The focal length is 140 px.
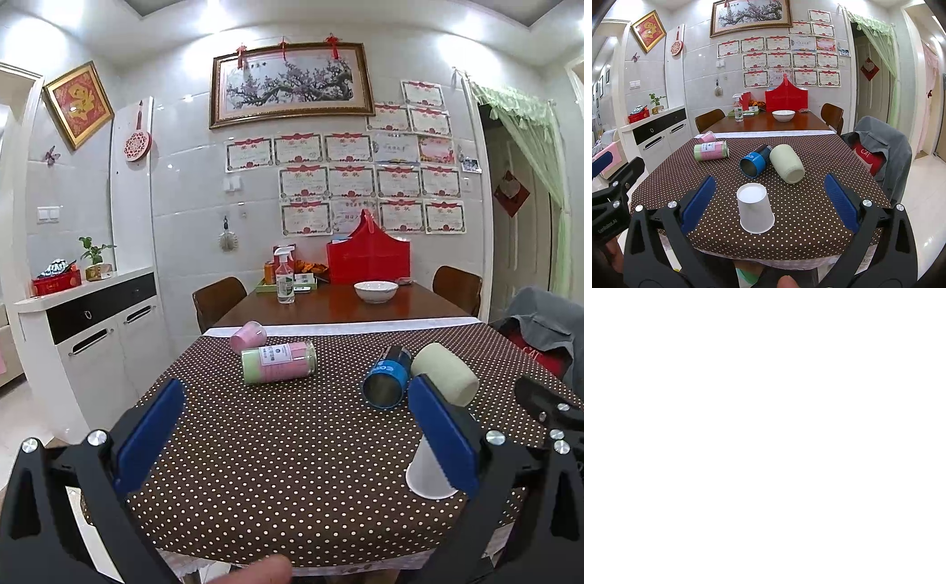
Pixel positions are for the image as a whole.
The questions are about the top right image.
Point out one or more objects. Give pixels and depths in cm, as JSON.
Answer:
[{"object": "dotted brown tablecloth", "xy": [809, 212], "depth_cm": 25.8}, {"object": "pink cup", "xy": [707, 136], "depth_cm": 60.7}, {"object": "white bowl", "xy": [783, 115], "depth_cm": 92.2}, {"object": "pink-green jar", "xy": [711, 151], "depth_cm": 46.8}, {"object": "grey jacket", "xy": [879, 145], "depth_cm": 54.1}, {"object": "blue can", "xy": [754, 160], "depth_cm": 37.2}]

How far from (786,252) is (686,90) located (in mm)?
1890

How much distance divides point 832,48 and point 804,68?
44.0cm

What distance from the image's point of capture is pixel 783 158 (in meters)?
0.363

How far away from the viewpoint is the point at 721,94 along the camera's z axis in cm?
147.3

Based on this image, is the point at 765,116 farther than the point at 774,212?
Yes

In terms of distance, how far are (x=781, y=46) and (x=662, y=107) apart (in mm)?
1461

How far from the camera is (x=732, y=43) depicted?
4.071ft

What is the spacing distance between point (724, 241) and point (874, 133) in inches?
32.94

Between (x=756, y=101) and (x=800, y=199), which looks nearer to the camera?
(x=800, y=199)

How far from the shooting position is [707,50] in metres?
1.271

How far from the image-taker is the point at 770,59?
130.4 cm

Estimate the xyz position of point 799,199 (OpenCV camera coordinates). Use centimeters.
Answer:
(7.1, 15.1, 30.2)

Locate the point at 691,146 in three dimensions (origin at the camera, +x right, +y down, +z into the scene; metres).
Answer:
(-0.410, 0.052, 0.625)

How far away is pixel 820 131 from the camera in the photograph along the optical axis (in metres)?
0.721

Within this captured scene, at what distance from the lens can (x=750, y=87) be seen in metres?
1.430

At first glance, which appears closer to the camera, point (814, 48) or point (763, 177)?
point (763, 177)

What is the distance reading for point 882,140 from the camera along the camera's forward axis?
1.769ft
